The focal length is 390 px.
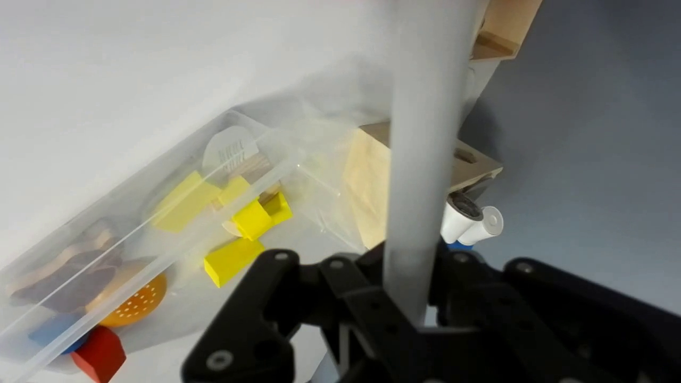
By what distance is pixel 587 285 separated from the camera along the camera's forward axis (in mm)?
112

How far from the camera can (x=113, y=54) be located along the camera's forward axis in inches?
10.14

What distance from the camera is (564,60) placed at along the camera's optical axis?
614mm

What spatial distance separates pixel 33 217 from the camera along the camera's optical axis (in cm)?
28.3

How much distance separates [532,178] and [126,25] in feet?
2.103

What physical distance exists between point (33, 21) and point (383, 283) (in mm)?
245

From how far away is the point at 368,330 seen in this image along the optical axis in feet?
0.287

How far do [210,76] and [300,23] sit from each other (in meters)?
0.094

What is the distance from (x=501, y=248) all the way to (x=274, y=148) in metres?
0.527

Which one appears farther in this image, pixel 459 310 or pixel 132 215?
pixel 132 215

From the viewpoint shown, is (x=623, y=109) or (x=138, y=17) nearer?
(x=138, y=17)

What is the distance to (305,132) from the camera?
43.5 centimetres

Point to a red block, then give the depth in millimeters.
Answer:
[101,351], 365 millimeters

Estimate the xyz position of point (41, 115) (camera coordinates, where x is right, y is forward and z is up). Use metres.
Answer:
(-0.192, 0.249, 0.050)

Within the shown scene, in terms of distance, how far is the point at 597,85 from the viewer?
0.591 meters

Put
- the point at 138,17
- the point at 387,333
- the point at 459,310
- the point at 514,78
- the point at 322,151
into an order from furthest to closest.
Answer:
the point at 514,78, the point at 322,151, the point at 138,17, the point at 459,310, the point at 387,333

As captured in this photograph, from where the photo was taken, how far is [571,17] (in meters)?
0.599

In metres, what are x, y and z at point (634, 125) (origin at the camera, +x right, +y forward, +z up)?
(0.427, 0.570, 0.100)
